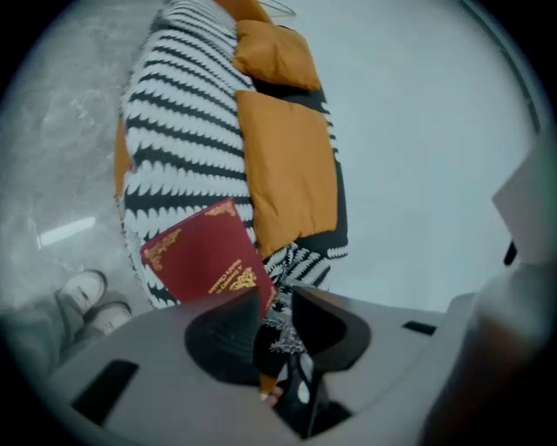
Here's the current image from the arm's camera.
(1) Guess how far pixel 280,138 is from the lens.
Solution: The depth is 30.1 cm.
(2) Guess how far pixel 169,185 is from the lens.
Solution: The depth is 16.3 cm.
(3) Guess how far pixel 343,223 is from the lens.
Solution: The depth is 57.1 cm.
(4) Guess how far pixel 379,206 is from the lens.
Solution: The depth is 51.2 cm.
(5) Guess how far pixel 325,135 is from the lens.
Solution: The depth is 39.5 cm.
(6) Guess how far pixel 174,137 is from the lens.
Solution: The depth is 15.6 cm.
